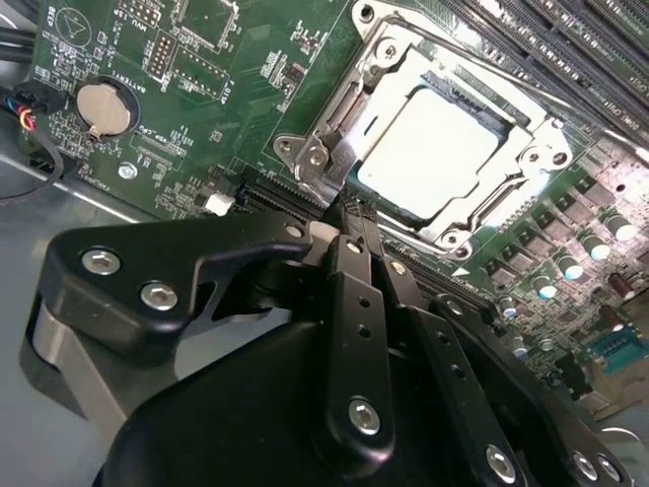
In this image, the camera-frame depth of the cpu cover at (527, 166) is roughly 6 inches.
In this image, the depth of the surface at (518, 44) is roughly 5 inches.
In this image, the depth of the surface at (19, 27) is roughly 6 inches.
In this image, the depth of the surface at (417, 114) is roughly 6 inches.
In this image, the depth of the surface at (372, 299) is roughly 4 inches.
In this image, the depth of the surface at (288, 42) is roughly 6 inches.
